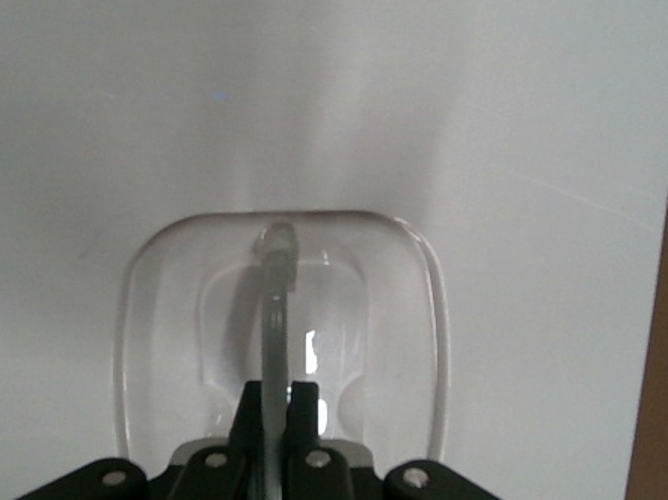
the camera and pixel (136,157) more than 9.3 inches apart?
no

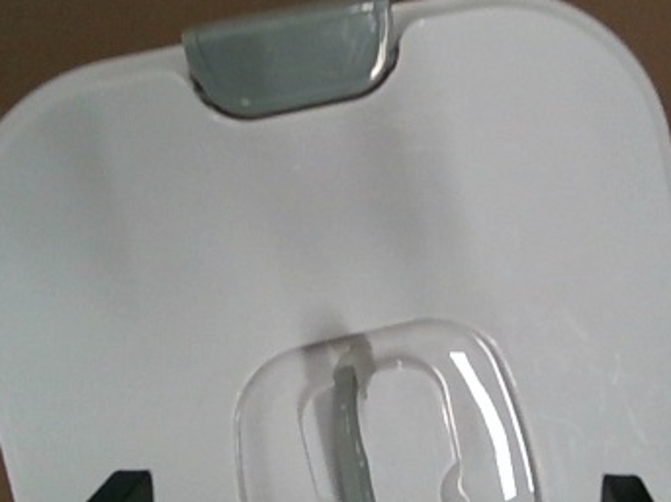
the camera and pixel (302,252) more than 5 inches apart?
yes

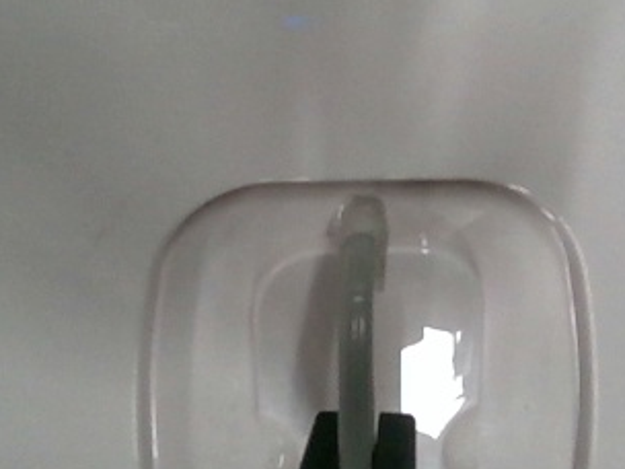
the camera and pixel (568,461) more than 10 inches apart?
no

